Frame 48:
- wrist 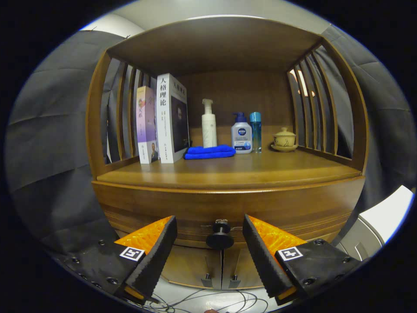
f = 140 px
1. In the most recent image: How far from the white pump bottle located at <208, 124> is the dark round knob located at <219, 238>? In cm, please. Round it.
Around 36cm
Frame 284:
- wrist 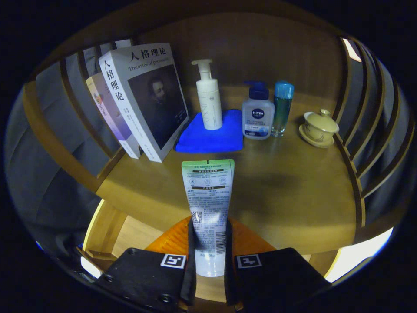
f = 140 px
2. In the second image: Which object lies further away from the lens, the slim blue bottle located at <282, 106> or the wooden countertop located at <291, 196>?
The slim blue bottle
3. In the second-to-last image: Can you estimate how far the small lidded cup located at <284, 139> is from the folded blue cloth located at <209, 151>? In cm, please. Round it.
Around 23cm
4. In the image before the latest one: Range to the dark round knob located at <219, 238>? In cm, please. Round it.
Around 14cm
